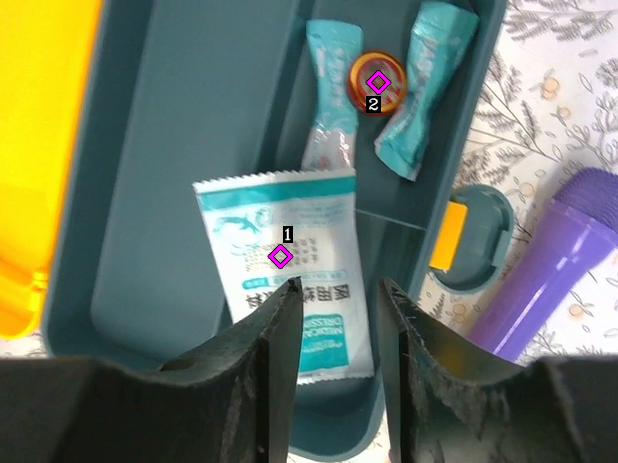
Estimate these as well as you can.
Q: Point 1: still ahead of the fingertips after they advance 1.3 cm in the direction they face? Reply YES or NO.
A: YES
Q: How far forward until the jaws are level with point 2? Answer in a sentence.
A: The forward distance from the fingertips along the gripper's axis to point 2 is 7.9 cm.
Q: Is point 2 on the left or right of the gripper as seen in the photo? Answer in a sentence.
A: The lateral correction needed for point 2 is to the right.
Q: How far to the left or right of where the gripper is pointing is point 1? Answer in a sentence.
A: The arm's lateral step to align the jaws with point 1 is 2.5 cm left.
